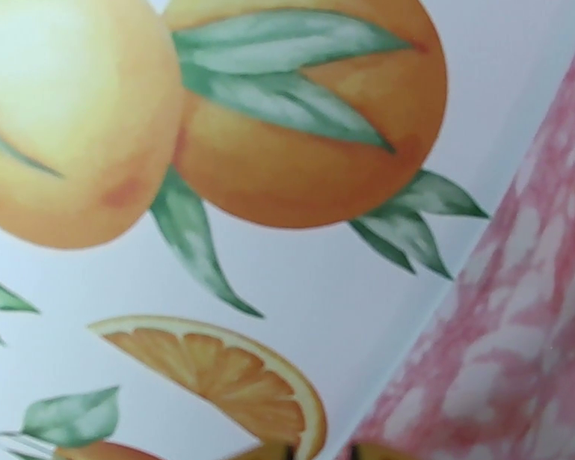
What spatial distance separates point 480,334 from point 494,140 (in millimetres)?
184

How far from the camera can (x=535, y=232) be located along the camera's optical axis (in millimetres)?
377

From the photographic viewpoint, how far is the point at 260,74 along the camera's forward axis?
41.7 cm

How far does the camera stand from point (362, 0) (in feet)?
1.259

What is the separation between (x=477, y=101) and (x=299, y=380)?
1.255ft

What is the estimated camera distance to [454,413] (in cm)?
40.6

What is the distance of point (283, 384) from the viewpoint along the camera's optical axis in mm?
599

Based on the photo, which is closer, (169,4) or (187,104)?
(169,4)

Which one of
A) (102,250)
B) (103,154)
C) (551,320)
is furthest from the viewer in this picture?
(102,250)

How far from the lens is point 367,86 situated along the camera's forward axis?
421 mm

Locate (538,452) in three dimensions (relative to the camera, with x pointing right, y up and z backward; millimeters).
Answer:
(172, -157, -287)

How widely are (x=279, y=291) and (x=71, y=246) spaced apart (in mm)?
234

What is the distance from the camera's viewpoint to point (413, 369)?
510mm

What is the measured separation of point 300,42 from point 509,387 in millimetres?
331

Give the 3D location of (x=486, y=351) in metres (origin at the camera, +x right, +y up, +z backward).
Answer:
(0.169, -0.106, -0.395)

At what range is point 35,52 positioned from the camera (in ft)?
1.321

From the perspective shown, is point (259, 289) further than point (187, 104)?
Yes

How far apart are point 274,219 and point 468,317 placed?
8.19 inches

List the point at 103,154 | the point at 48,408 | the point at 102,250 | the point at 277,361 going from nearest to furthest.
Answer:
the point at 103,154 < the point at 102,250 < the point at 277,361 < the point at 48,408

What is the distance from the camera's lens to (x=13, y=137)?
17.49 inches

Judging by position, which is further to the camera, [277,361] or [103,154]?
[277,361]

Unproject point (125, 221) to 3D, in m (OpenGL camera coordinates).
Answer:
(-0.165, 0.009, -0.490)

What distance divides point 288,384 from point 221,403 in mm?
97
